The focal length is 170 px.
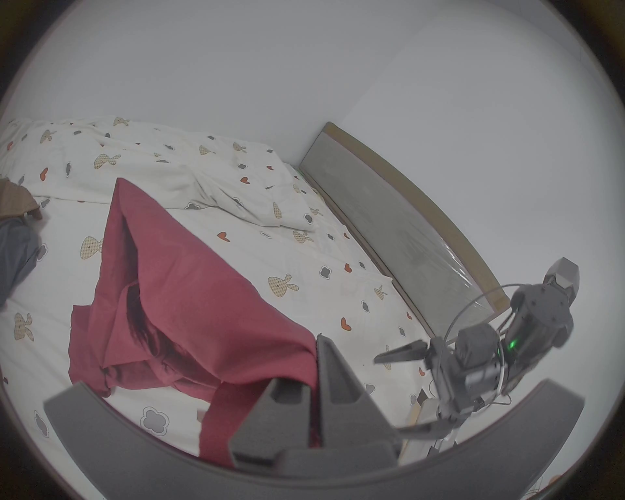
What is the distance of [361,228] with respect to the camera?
927 mm

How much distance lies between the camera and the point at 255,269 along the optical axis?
0.427 m

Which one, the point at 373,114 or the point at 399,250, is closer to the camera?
the point at 399,250

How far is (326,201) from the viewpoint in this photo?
1069 millimetres

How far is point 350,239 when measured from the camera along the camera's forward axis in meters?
0.884

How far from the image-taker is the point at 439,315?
0.659 meters

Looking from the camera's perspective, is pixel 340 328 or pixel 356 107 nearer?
pixel 340 328

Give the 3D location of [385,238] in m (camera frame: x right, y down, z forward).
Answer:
(0.382, -0.065, 0.830)

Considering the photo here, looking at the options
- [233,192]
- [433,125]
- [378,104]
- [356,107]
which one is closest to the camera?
[233,192]

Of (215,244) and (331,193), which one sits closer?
(215,244)

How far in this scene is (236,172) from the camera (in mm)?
579

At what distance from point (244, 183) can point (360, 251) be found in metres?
0.627

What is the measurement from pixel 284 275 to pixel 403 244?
2.015ft

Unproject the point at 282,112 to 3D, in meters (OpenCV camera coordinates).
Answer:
(-0.176, -0.817, 0.820)

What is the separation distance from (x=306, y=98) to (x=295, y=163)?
478mm

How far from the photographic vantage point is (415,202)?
0.734m

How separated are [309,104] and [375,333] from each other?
1269mm

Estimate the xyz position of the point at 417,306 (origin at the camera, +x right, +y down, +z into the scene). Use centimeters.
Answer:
(52.7, 27.8, 73.5)

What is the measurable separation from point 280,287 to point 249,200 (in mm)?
294

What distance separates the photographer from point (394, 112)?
0.832 m

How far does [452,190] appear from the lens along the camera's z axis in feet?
2.257

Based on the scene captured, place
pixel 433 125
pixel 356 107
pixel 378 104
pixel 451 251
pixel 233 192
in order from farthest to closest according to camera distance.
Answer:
1. pixel 356 107
2. pixel 378 104
3. pixel 433 125
4. pixel 451 251
5. pixel 233 192

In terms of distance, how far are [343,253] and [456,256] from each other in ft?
1.696
